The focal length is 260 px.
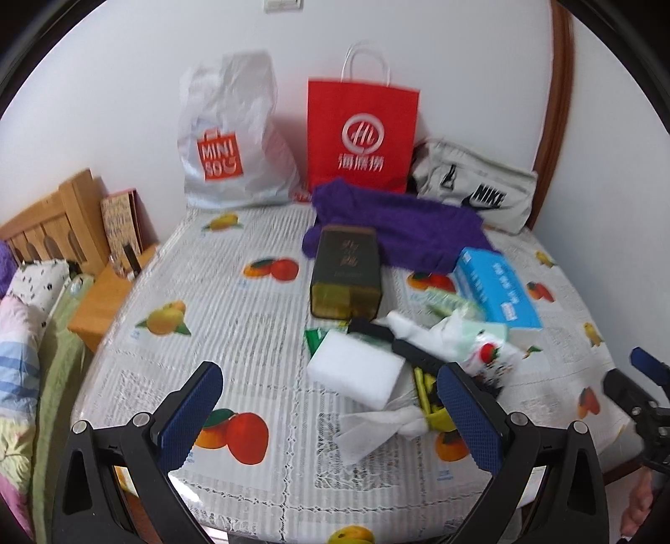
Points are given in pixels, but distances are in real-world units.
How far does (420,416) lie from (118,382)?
0.34 metres

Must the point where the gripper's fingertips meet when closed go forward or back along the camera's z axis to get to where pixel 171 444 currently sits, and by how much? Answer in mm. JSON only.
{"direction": "back", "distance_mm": 71}

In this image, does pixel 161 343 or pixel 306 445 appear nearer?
pixel 306 445

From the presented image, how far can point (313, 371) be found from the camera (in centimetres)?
23.1

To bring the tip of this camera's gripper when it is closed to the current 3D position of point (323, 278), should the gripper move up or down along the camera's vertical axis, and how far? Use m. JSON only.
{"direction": "up", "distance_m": 0.048}

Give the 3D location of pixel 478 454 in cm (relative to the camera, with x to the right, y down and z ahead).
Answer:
(5.1, 5.7, 6.5)

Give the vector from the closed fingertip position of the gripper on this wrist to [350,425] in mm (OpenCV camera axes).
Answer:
(19, 89, 84)

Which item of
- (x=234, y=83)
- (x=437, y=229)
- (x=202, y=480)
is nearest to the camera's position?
(x=202, y=480)

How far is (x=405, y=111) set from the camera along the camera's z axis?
0.42 m

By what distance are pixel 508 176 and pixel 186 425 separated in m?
0.71

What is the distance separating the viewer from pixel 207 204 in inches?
19.30

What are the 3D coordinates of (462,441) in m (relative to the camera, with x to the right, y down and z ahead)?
(0.136, 0.155, 0.207)

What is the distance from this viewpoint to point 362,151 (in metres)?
0.48

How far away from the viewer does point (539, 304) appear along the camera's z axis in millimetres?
358

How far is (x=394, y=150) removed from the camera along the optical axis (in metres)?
0.48

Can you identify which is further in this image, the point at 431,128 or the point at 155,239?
the point at 155,239

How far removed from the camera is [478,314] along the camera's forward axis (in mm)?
264

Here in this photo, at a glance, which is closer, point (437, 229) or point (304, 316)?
point (304, 316)

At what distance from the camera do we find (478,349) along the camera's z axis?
0.754ft

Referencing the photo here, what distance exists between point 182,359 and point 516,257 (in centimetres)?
64.0

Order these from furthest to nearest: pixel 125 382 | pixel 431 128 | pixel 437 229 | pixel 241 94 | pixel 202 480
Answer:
pixel 431 128 → pixel 437 229 → pixel 241 94 → pixel 125 382 → pixel 202 480

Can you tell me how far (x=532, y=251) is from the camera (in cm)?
49.2

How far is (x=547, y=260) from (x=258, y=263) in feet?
2.17

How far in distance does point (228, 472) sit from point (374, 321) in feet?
0.79

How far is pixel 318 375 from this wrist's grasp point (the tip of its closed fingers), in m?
0.11

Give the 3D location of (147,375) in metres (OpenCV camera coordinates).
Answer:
(-0.215, 0.099, 0.234)
